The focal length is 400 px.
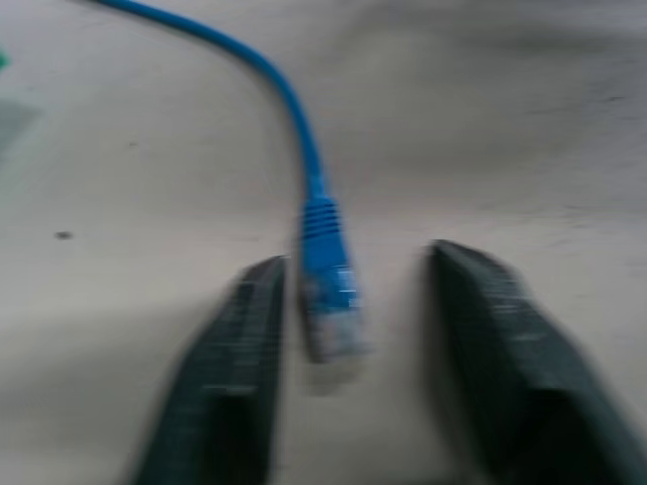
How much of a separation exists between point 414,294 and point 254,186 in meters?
0.06

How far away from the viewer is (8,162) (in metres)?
0.14

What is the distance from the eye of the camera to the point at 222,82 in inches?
5.56

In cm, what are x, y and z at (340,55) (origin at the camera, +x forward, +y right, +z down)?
(14.2, 0.6, -6.8)

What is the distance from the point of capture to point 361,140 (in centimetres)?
12.3

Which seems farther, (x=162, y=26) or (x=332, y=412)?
(x=162, y=26)

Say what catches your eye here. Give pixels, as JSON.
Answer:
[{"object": "small clear plug", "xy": [333, 311]}]

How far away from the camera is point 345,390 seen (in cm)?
9.0

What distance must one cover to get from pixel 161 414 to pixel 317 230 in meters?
0.06

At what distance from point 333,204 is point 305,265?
0.02 m

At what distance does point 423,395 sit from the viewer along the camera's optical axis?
8.8 cm

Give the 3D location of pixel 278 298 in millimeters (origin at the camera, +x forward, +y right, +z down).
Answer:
(87, -10, 12)

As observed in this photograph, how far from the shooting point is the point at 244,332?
0.228 ft

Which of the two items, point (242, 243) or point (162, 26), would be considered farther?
point (162, 26)

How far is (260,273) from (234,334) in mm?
20

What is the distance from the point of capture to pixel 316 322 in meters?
0.09

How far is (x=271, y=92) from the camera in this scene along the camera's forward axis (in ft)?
0.45
